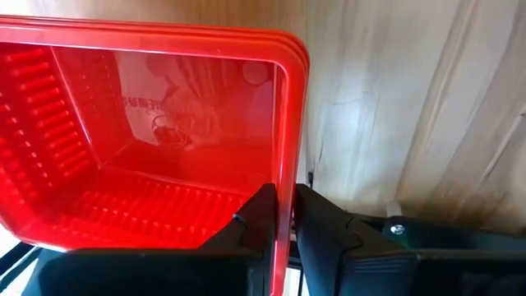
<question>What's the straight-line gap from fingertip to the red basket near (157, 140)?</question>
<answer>126 millimetres.</answer>
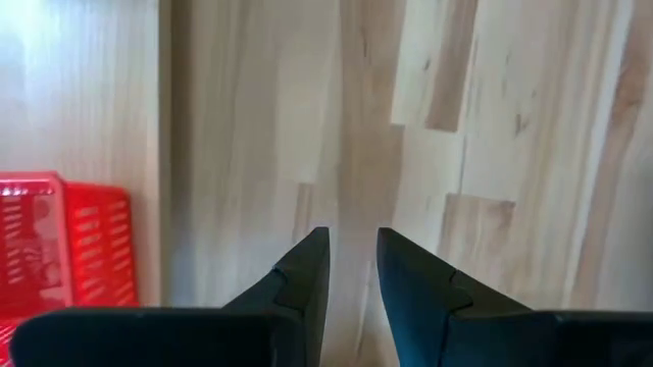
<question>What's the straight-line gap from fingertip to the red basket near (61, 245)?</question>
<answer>142 millimetres.</answer>
